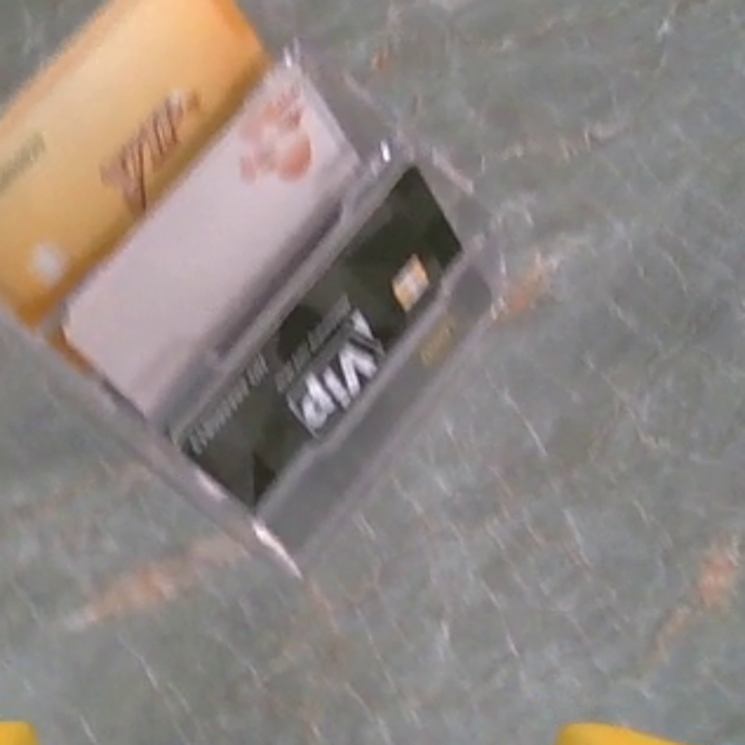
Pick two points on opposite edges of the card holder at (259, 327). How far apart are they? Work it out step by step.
Physical size ~ 13.2 cm
Edges: (31, 84), (419, 419)
Apparent size = sqrt((419 - 31)**2 + (419 - 84)**2) = 513 px
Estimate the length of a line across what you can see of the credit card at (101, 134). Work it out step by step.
Physical size ~ 3.8 cm
Edges: (38, 72), (161, 192)
Apparent size = sqrt((161 - 38)**2 + (192 - 72)**2) = 172 px
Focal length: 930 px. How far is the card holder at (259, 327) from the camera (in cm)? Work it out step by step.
Depth = focal length * physical size / apparent size = 930 * 13.2 / 513 = 23.9 cm
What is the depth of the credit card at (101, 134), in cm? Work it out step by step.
Depth = focal length * physical size / apparent size = 930 * 3.8 / 172 = 20.5 cm
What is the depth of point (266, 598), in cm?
25.9
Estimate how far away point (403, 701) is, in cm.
25.4
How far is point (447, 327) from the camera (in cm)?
25.4
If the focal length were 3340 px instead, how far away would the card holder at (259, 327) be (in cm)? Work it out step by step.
Depth = focal length * physical size / apparent size = 3340 * 13.2 / 513 = 85.9 cm
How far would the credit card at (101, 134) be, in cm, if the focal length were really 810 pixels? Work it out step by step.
Depth = focal length * physical size / apparent size = 810 * 3.8 / 172 = 17.9 cm
